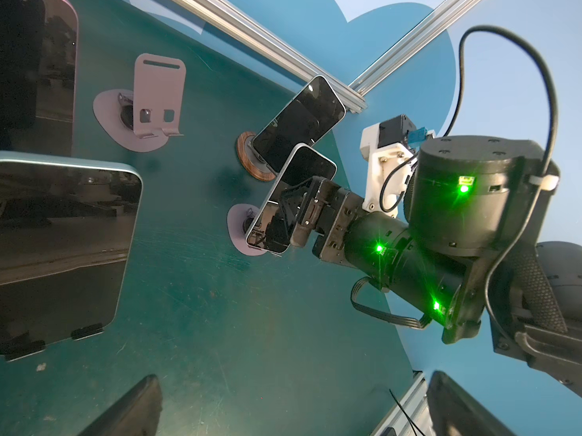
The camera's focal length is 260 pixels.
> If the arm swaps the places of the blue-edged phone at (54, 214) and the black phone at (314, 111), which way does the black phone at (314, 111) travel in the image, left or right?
Left
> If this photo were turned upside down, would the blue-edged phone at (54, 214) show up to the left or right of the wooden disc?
Right
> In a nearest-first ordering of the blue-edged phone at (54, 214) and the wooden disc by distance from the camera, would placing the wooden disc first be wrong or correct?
Wrong
